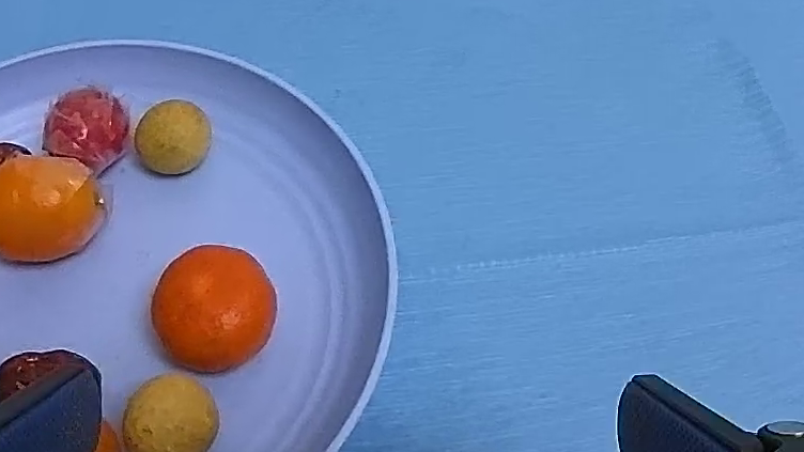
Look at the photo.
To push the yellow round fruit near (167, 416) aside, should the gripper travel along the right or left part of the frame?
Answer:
left
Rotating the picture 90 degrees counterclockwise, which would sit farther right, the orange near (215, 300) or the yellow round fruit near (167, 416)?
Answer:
the yellow round fruit
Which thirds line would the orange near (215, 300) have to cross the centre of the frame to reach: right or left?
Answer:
right
